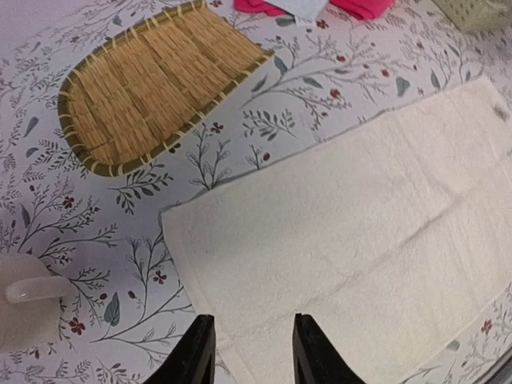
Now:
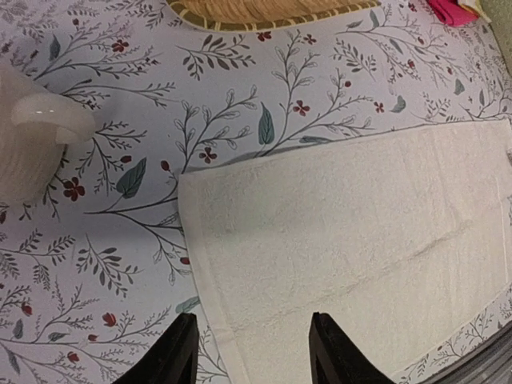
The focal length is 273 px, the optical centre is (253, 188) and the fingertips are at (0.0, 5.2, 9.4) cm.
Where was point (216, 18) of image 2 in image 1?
[123, 155]
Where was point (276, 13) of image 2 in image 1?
[175, 121]
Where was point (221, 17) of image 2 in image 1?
[127, 152]
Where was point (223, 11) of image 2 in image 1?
[130, 143]
